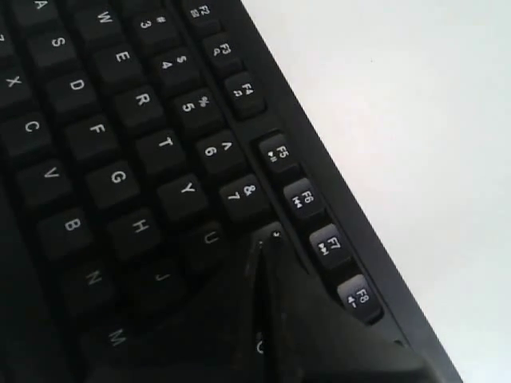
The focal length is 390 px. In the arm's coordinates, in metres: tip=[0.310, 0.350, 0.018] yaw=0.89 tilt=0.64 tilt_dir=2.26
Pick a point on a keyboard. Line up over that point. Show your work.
Keyboard: pixel (158, 139)
Where the gripper would land: (255, 285)
Offset right in the picture ~ -0.036 m
Offset up in the picture ~ 0.049 m
Picture right, in the arm's axes = (cos(yaw), sin(yaw)) = (cos(0.89), sin(0.89)) = (0.629, 0.777)
Picture up, in the arm's axes = (-sin(yaw), cos(yaw)) = (-0.777, 0.629)
Move = offset right * picture right + offset up * picture up = -0.036 * (0.629, 0.777) + 0.049 * (-0.777, 0.629) = (-0.061, 0.003) m
Target = tip + move = (0.310, 0.350) + (-0.061, 0.003) = (0.249, 0.353) m
Length of the move = sqrt((-0.061)**2 + 0.003**2) = 0.061 m
Lined up before moving (within 0.02 m)? 0.061 >= 0.02, so no
